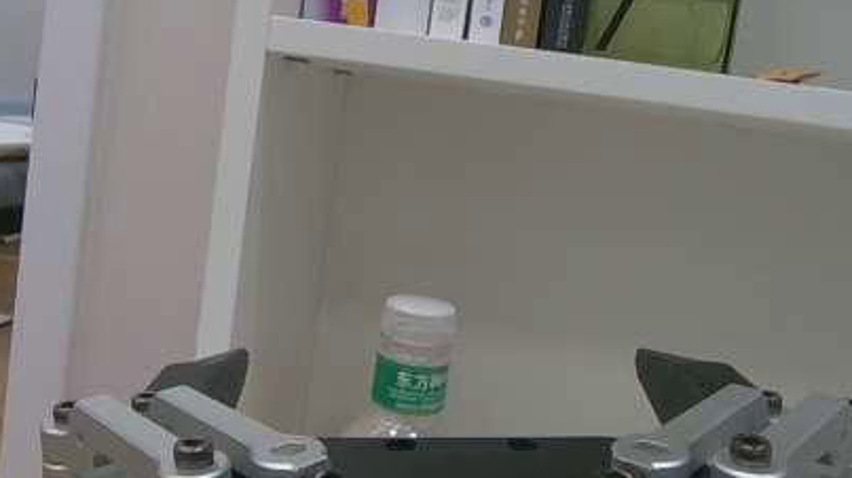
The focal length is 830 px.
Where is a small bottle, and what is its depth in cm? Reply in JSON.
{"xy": [419, 326], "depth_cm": 44.1}
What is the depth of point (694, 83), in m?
0.396
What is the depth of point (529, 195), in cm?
64.4
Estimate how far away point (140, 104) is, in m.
0.687
